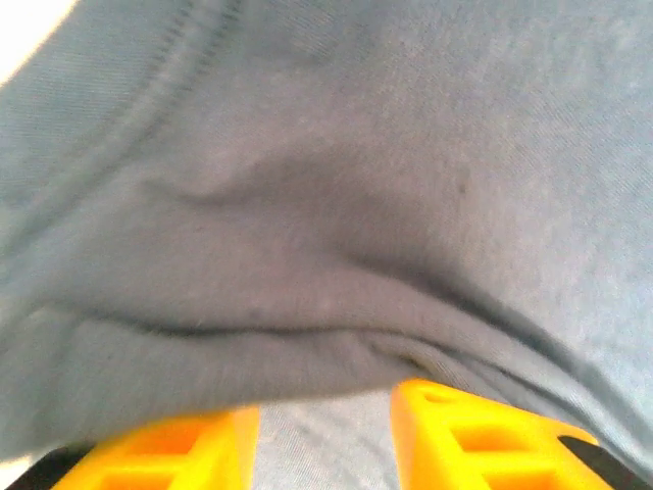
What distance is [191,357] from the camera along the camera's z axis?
0.287ft

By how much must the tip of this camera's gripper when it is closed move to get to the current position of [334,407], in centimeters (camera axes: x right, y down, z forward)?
(0.3, 1.3, 2.7)

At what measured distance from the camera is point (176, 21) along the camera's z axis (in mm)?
81

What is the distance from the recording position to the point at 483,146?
9.3cm

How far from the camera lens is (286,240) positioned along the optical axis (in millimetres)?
100

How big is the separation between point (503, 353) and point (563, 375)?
0.022 metres

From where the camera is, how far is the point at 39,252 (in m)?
0.097

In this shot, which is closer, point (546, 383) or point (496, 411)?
point (496, 411)

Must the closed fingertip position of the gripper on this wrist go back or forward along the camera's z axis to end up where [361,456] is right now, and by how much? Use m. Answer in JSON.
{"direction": "forward", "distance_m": 0.033}

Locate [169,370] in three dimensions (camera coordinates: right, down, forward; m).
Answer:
(-0.032, 0.026, 0.084)

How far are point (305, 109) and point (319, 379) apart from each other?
0.204 ft

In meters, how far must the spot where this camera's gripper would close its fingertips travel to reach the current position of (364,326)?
0.020

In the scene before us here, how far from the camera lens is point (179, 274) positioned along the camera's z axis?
0.098 meters

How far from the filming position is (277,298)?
99 mm

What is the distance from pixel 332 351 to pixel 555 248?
63 mm

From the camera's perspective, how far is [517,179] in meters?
0.096

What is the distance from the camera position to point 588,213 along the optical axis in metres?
0.100

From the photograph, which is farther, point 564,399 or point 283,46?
point 564,399

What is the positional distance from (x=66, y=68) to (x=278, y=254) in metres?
0.061

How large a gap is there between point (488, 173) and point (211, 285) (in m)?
0.072

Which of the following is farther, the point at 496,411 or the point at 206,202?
the point at 206,202

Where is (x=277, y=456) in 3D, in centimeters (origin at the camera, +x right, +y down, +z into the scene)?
(-1.4, 6.6, 12.5)

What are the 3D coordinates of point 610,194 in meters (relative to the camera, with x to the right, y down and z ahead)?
(0.072, -0.013, 0.098)

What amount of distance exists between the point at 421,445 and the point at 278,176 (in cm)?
6.3

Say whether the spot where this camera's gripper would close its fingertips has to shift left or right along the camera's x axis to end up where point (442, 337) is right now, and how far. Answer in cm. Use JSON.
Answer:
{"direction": "right", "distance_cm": 3.1}
